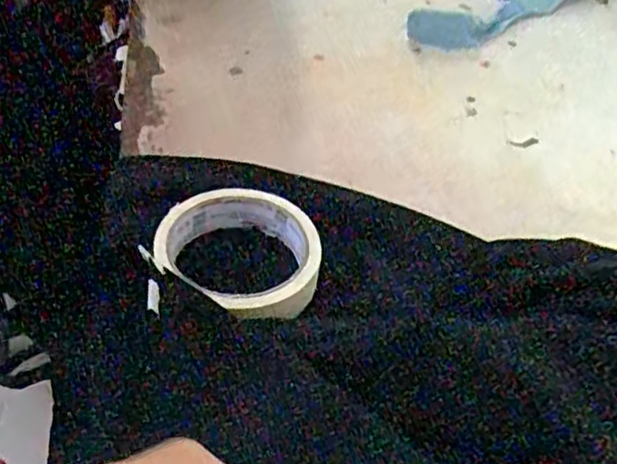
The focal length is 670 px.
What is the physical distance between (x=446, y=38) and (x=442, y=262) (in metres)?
0.294

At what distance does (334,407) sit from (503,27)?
423 millimetres

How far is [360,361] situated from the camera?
36.6cm

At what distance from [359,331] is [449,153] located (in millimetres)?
192

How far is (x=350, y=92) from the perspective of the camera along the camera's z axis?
0.540m

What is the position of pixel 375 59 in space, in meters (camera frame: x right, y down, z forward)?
(0.055, -0.146, 0.581)

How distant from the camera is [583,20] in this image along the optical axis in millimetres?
654

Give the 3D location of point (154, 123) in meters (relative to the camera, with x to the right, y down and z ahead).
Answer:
(-0.115, -0.081, 0.494)

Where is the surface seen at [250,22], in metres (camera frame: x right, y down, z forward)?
(-0.054, -0.191, 0.613)

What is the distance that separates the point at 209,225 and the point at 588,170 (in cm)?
28.1

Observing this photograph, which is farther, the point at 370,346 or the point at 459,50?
the point at 459,50

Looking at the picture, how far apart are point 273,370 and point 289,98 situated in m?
0.253

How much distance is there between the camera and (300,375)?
36.0 centimetres

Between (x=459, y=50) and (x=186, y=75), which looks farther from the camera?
(x=459, y=50)

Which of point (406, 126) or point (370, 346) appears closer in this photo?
point (370, 346)

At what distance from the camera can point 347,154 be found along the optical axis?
0.494 meters

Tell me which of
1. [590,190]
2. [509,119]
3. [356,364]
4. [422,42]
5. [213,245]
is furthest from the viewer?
[422,42]

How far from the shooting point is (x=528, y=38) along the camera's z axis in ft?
2.056

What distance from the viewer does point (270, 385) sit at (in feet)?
1.170

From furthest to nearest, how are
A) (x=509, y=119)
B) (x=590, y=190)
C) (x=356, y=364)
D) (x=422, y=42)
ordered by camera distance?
(x=422, y=42) → (x=509, y=119) → (x=590, y=190) → (x=356, y=364)

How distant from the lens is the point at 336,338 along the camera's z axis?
0.365 metres

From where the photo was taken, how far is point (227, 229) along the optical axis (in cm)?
42.9

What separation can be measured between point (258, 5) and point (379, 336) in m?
0.386
